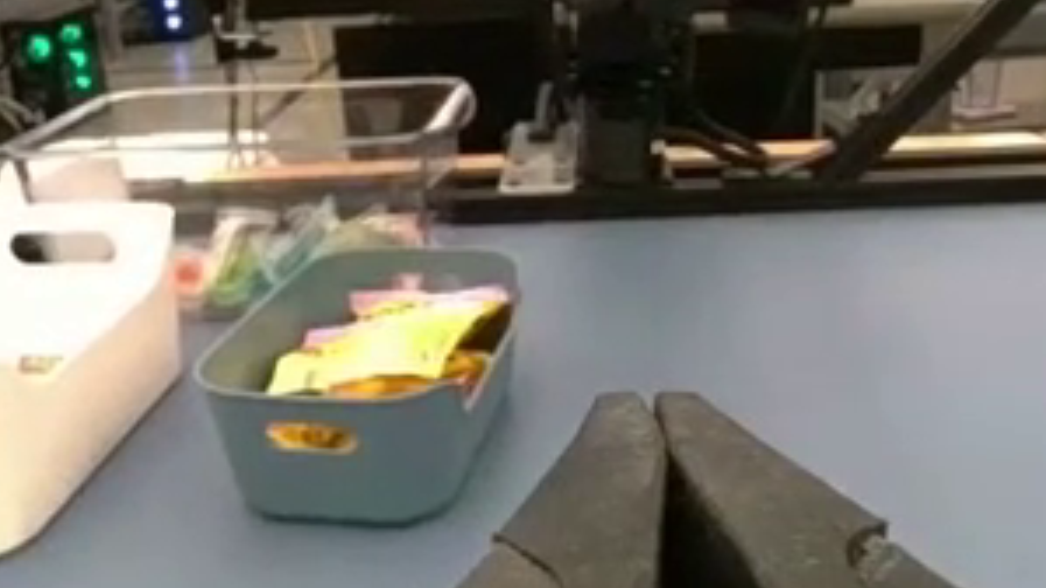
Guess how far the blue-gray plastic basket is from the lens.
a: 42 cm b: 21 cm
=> a
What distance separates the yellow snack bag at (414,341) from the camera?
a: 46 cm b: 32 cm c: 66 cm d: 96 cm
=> a
